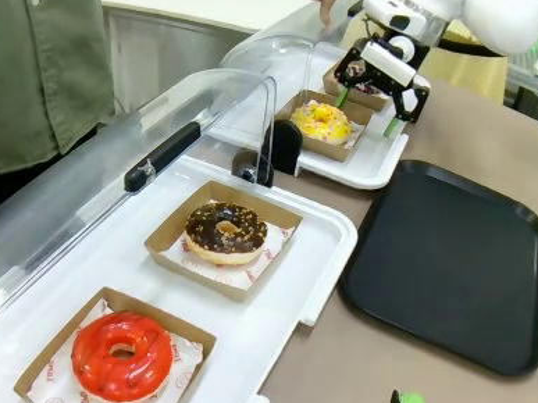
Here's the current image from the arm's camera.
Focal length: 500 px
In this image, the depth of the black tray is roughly 59.4 cm.
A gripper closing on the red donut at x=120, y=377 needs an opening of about 9.1 cm.
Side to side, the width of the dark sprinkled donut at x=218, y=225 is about 9.0 cm.
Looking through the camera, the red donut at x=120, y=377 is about 41.9 cm away.
